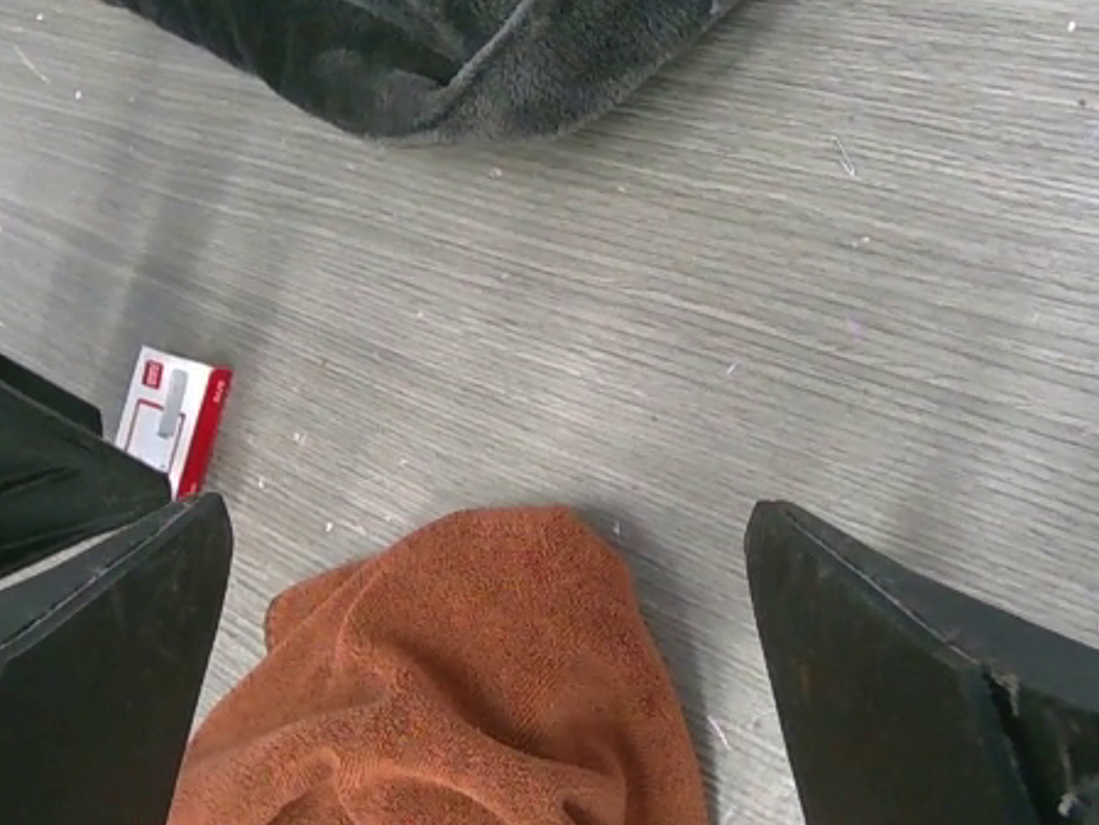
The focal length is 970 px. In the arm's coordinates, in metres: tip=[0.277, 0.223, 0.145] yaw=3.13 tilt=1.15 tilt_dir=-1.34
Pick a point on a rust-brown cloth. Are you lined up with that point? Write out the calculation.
Rust-brown cloth: at (449, 779)
Going straight down, the gripper lands at: (717, 559)
Gap right in the picture ≈ -0.050 m
Gap up in the picture ≈ -0.053 m
Picture right, in the arm's axes = (cos(yaw), sin(yaw)) = (cos(3.13), sin(3.13)) = (-1.000, 0.012)
Picture up, in the arm's axes = (-sin(yaw), cos(yaw)) = (-0.012, -1.000)
Move = gap right × picture right + gap up × picture up = -0.050 × (-1.000, 0.012) + (-0.053) × (-0.012, -1.000) = (0.051, 0.052) m
New position = tip + move = (0.277, 0.223) + (0.051, 0.052) = (0.328, 0.275) m
Distance to move = √(0.051² + 0.052²) = 0.073 m
Lined up (within 0.02 m)? 0.073 ≥ 0.02, so no
